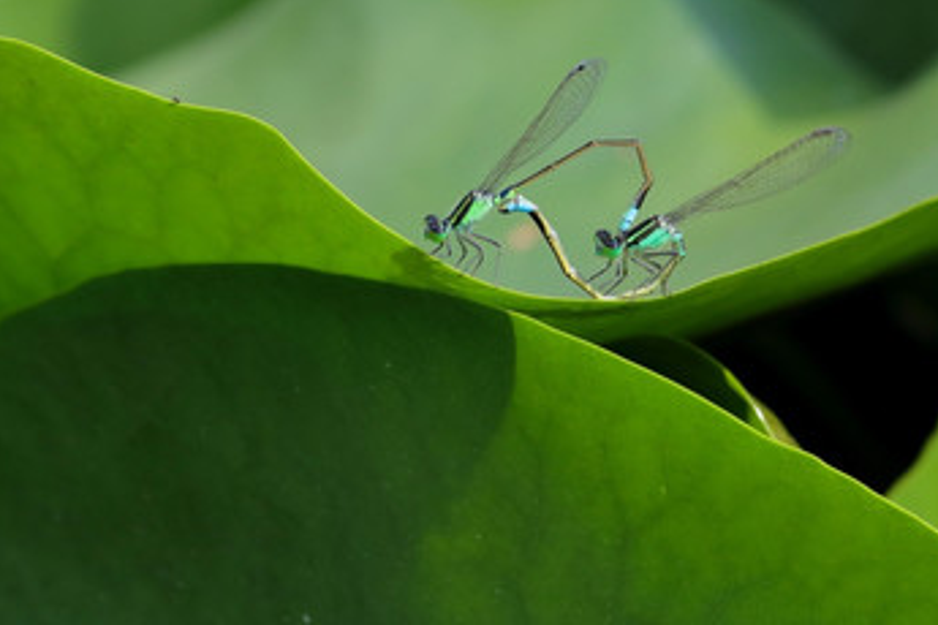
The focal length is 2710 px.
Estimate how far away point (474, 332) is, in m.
0.188
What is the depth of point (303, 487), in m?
0.189
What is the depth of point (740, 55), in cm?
25.8
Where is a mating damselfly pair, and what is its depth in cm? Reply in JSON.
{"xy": [632, 232], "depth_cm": 22.3}
